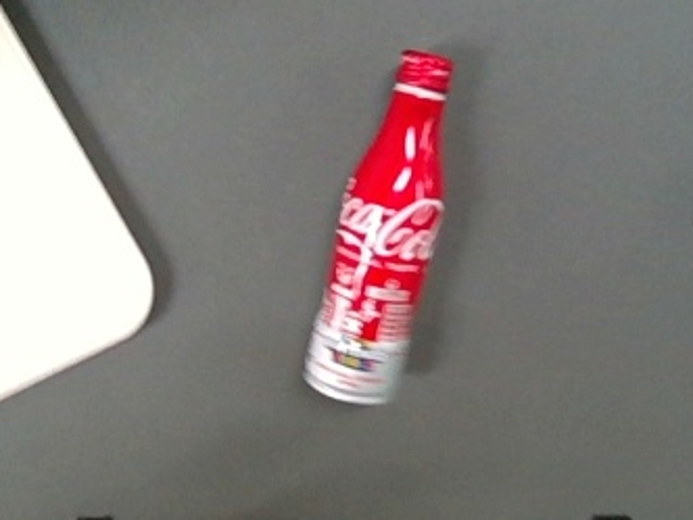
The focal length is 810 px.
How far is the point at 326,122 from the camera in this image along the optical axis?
0.45m

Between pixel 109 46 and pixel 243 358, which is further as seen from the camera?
pixel 243 358

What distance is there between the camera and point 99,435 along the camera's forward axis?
1.631 ft

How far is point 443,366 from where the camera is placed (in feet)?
1.56

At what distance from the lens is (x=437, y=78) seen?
406 mm

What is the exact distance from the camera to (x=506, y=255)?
1.502 feet

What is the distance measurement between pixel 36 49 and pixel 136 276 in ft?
0.45

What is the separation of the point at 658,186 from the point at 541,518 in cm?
21.5

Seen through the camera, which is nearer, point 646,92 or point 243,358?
point 646,92

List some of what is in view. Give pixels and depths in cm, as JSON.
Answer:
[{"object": "bottle", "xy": [380, 234], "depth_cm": 40.9}]

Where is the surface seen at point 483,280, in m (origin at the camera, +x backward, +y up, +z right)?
(-0.462, -0.012, 0.079)

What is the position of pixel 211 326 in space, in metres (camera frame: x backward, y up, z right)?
(-0.478, -0.039, -0.078)

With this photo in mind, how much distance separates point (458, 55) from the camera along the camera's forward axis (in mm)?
434

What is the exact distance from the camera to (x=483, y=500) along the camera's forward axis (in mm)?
492

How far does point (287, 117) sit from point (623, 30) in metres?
0.19

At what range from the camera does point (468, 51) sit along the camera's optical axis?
1.423ft

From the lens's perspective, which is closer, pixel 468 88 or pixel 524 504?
pixel 468 88

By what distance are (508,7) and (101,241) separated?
0.858 feet
